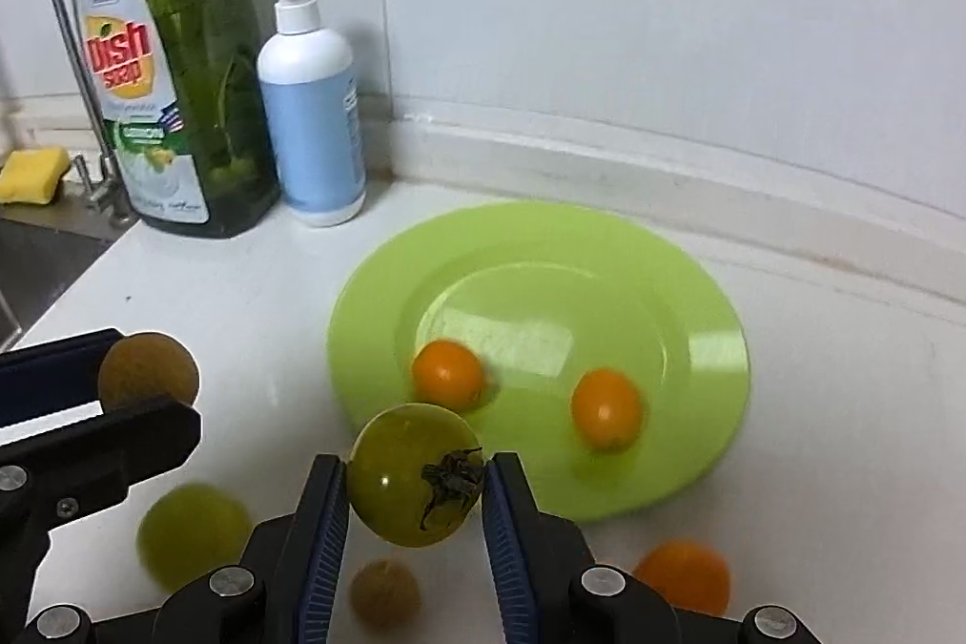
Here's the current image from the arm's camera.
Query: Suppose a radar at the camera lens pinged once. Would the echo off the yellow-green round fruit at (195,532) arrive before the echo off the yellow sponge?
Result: yes
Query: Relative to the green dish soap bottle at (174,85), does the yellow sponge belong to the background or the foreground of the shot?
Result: the background
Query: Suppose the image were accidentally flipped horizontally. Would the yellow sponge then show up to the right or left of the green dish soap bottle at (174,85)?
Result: right
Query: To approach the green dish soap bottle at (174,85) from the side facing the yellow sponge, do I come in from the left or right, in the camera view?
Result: left
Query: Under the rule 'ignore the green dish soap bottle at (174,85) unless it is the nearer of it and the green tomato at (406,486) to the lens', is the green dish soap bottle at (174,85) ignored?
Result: yes
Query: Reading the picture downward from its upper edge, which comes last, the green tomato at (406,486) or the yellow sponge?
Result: the green tomato
